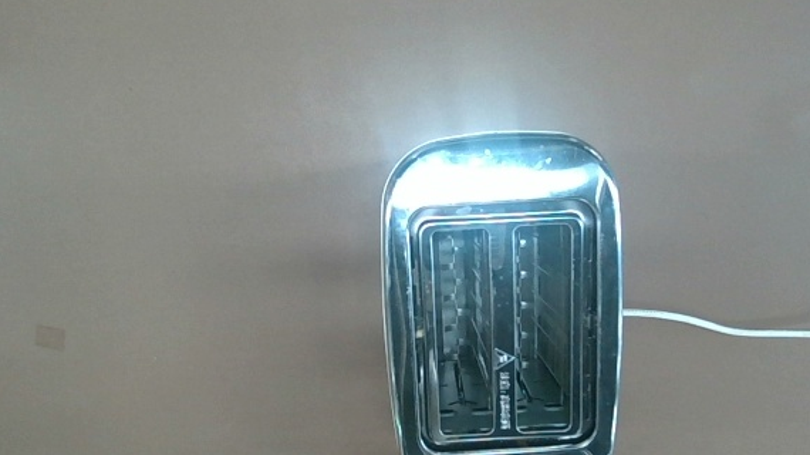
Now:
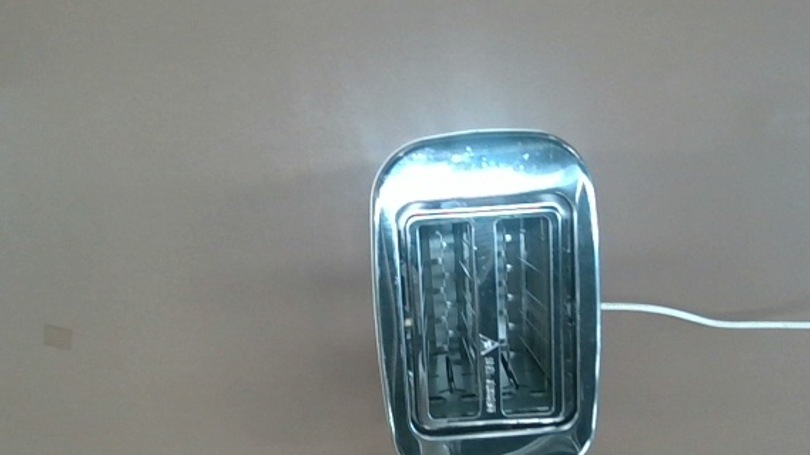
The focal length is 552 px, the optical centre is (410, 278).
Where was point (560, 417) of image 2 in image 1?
[577, 434]
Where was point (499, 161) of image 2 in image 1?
[519, 165]
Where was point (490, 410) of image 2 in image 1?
[505, 426]
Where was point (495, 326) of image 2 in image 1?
[511, 338]
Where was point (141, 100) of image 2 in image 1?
[138, 91]
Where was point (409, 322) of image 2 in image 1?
[421, 333]
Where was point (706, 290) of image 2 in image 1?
[725, 297]
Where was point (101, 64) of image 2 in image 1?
[97, 53]
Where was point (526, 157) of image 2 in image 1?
[548, 161]
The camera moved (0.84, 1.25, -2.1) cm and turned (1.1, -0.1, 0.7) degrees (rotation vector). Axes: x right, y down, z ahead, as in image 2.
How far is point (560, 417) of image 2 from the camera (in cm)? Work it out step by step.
Same point in image 1: (577, 434)
Lens distortion: small
Without the rotation = (577, 434) rotated by (-1.1, 0.1, -0.7) degrees = (581, 444)
Shift in y = 444 - 417 = 27 px
Pixels from centre = 444 - 278 = 166 px
Depth = (focal length × move down - pixels from centre × move ahead) / shift = (552 × 1.25 - 166 × (-2.1)) / 27 = (690 - (-348.6)) / 27 = 1038.6 / 27 = 38.5 cm
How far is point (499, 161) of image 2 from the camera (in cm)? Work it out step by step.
Same point in image 1: (519, 165)
Lens distortion: small
Without the rotation = (519, 165) rotated by (-1.1, 0.1, -0.7) degrees = (518, 175)
Shift in x = 518 - 499 = 19 px
Pixels from centre = 518 - 410 = 108 px
Depth = (focal length × move right - pixels from centre × move ahead) / shift = (552 × 0.84 - 108 × (-2.1)) / 19 = (463.68 - (-226.8)) / 19 = 690.48 / 19 = 36.3 cm
